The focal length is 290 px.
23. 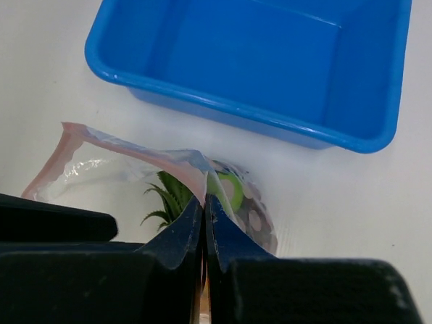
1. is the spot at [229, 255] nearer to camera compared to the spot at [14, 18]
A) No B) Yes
B)
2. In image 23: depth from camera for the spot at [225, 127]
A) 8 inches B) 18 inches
B)
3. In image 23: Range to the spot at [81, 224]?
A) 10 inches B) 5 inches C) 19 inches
B)
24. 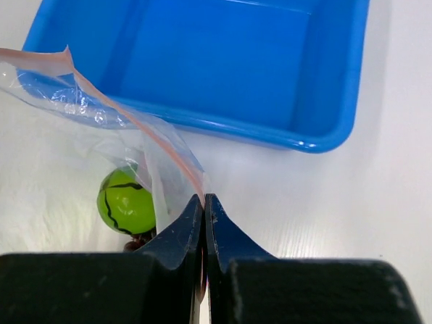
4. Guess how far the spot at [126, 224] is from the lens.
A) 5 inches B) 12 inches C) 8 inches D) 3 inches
B)
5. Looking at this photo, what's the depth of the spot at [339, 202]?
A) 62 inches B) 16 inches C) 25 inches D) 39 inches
B)
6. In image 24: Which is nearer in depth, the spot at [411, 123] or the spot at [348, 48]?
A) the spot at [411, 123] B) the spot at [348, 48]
B)
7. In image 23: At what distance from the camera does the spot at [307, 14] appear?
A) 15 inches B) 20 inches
B)
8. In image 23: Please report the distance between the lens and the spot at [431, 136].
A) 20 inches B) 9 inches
A)
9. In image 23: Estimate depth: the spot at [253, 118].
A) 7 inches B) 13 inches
B)
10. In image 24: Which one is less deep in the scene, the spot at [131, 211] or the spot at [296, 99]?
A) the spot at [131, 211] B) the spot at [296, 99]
A)
